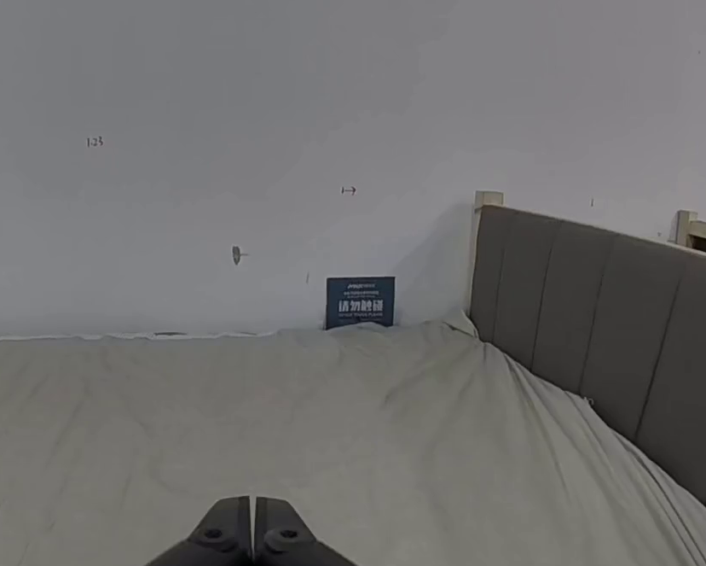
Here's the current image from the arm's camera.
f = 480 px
How far does the surface at <629, 500> lie from the point of view of this shot?
a. 72.8 centimetres
b. 22.7 centimetres
c. 49.4 centimetres
d. 33.5 centimetres
c

How much larger is the depth of the surface at <490, 137> than that of the surface at <181, 353>?
a. 25.6 centimetres
b. 49.1 centimetres
a

Give me the depth of the surface at <43, 504>.
a. 44.7 centimetres
b. 186.6 centimetres
c. 91.3 centimetres
a

Which is nearer to the camera, would you say: the surface at <242, 183> or the surface at <667, 87>?
a. the surface at <667, 87>
b. the surface at <242, 183>
b

Along the viewing direction, how far away is the surface at <480, 239>?
a. 114.7 centimetres
b. 60.2 centimetres
c. 31.7 centimetres
d. 218.3 centimetres
a

How distant is the surface at <480, 239> from the surface at <490, 137>?
a. 10.1 centimetres
b. 17.1 centimetres
c. 28.9 centimetres
d. 6.0 centimetres
c

